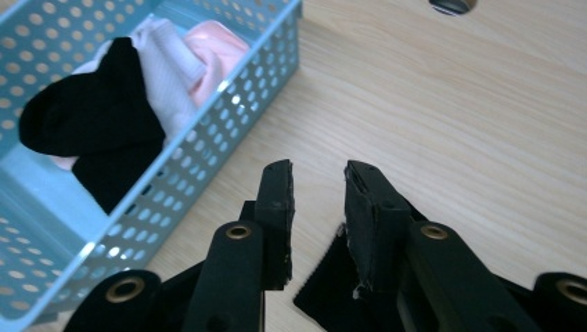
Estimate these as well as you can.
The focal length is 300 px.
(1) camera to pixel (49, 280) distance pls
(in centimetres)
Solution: I'd say 21.0 centimetres.
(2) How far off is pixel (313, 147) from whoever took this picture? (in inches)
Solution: Somewhere near 10.6 inches.
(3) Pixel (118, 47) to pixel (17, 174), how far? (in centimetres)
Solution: It's about 16.8 centimetres.
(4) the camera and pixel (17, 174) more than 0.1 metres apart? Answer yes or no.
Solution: yes
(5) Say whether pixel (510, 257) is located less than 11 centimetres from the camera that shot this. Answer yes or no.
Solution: no
